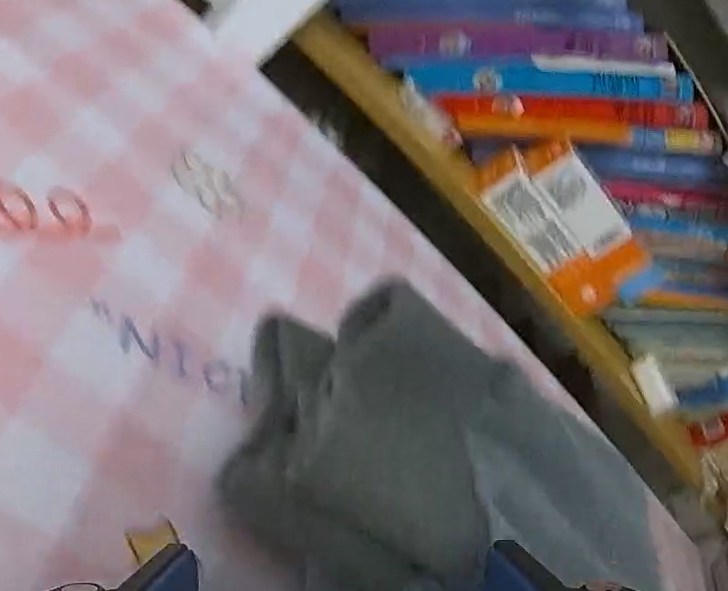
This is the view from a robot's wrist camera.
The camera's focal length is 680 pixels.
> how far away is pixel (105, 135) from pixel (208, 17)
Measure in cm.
23.2 cm.
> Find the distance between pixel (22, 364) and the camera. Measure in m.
0.187 m.
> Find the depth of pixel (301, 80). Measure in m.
0.505 m.
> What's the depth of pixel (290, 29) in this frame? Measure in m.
0.426 m.
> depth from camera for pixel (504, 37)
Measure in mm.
496 mm.
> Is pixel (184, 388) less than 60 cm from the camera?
Yes.
